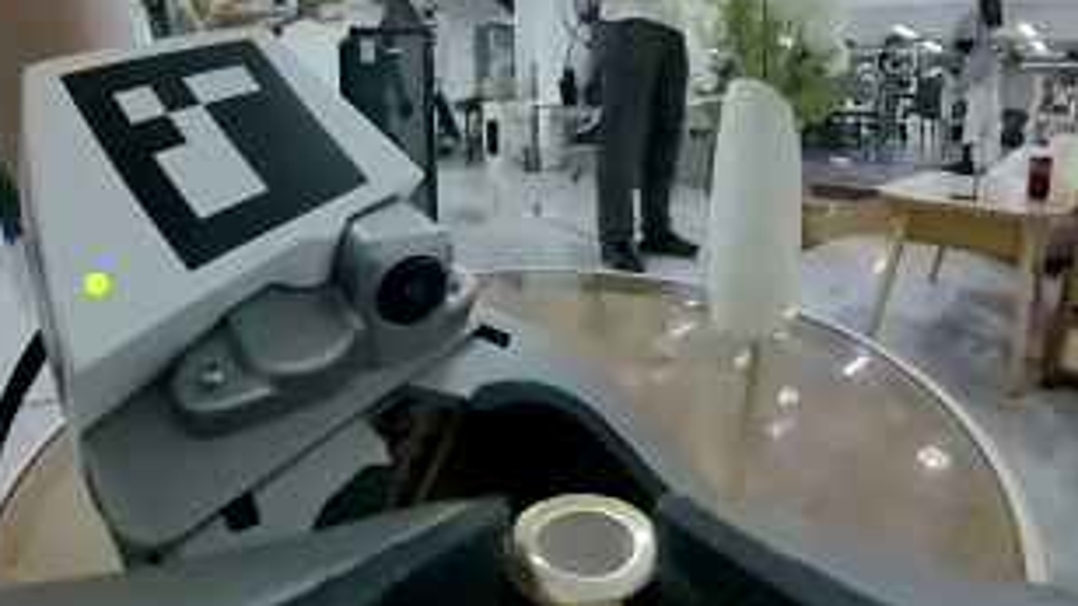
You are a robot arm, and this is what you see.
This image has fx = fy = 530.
How far off is the white vase from whoever took this picture? In cm, please. No need to be exact. Answer in a sentence. The distance from the camera to the white vase is 40 cm.
So how long's the white vase? In cm, please. No need to be exact. Answer in a sentence. The length of the white vase is about 21 cm.
How wide does the white vase measure? In cm, please. No need to be exact. Answer in a sentence. Width-wise, the white vase comes in at 7 cm.
